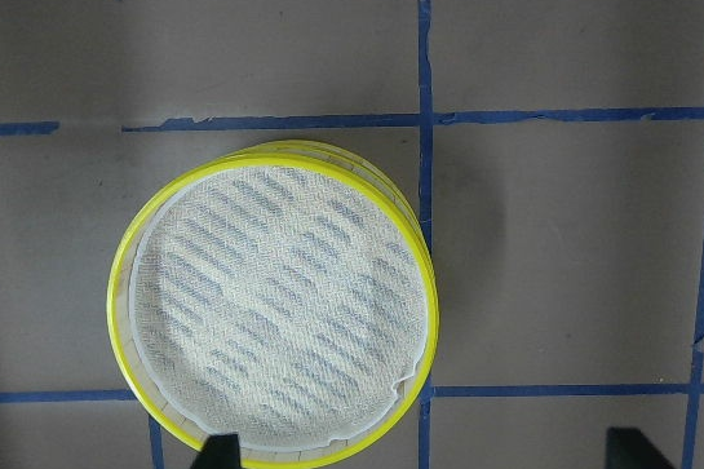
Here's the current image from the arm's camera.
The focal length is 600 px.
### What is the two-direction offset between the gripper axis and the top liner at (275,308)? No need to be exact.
You'd move 8 centimetres to the left and 3 centimetres down.

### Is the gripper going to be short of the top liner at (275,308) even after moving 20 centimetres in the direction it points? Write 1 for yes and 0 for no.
1

